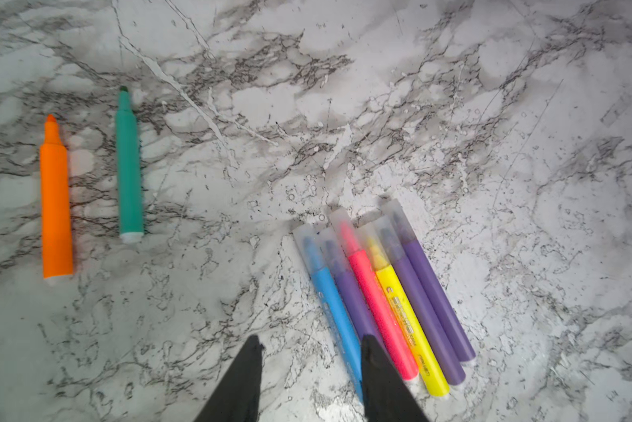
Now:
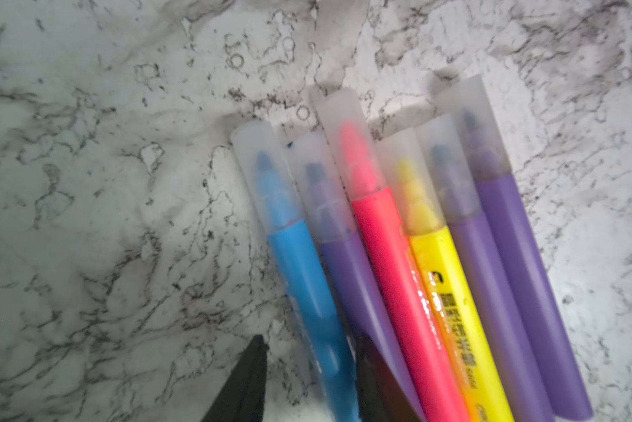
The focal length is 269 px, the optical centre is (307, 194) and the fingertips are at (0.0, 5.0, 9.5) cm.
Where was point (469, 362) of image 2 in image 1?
[410, 331]
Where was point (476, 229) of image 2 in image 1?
[404, 265]
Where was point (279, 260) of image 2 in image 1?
[317, 287]
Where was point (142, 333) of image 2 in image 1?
[249, 331]
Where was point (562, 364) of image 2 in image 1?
[456, 333]
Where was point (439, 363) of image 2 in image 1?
[396, 333]
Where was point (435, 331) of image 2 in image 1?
[392, 317]
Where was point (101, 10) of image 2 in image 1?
[233, 179]
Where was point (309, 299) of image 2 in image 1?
[333, 306]
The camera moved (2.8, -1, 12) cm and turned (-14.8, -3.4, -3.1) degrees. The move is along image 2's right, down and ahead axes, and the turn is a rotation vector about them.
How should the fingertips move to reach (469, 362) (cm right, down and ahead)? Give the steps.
In image 1: (410, 331)
Lens distortion: small
Corrected for the turn = (410, 331) rotated by (14.8, 3.4, 3.1) degrees = (413, 259)
Parallax in y = 259 - 362 = -103 px
Pixels from centre = 259 - 194 = 65 px
Depth = (focal length * move down - pixels from centre * move ahead) / parallax = (269 * (-1) - 65 * 12) / (-103) = (-269 - 780) / (-103) = -1049 / (-103) = 10.2 cm
Right of the camera: about 6.1 cm
Down from the camera: about 5.9 cm
From the fingertips = (right, down, depth) - fingertips = (6.1, 5.9, 10.2) - (0.0, 5.0, 9.5) = (6.1, 0.9, 0.7) cm
Between the fingers? no
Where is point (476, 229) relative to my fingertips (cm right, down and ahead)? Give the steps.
In image 1: (404, 265)
Lens distortion: small
Corrected for the turn = (404, 265) rotated by (14.8, 3.4, 3.1) degrees = (417, 200)
Parallax in x = 417 - 476 = -59 px
Pixels from centre = 417 - 307 = 110 px
Depth = (focal length * move right - pixels from centre * move ahead) / parallax = (269 * 2.8 - 110 * 12) / (-59) = (753.2 - 1320) / (-59) = -566.8 / (-59) = 9.6 cm
Right of the camera: about 6.0 cm
Down from the camera: about 1.1 cm
From the fingertips = (right, down, depth) - fingertips = (6.0, 1.1, 9.6) - (0.0, 5.0, 9.5) = (6.0, -3.9, 0.1) cm
Between the fingers? no
